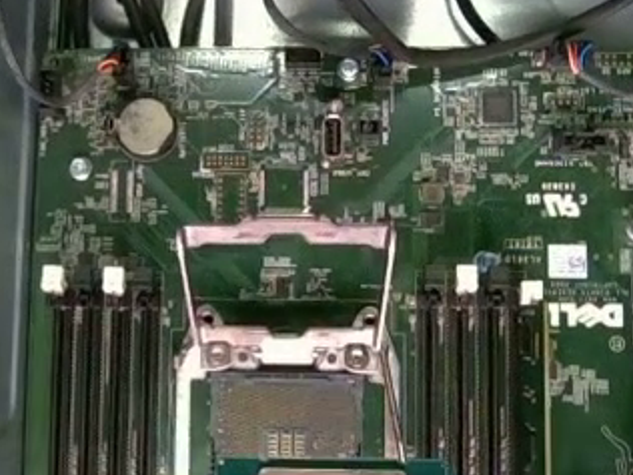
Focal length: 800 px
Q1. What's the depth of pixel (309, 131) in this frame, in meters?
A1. about 0.280 m

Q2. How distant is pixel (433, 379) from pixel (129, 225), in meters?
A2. about 0.117 m

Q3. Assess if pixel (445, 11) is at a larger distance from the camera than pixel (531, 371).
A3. yes

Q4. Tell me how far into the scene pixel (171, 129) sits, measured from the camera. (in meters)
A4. about 0.273 m

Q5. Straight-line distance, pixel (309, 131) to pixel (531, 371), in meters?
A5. about 0.108 m

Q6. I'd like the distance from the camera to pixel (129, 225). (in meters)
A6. about 0.275 m

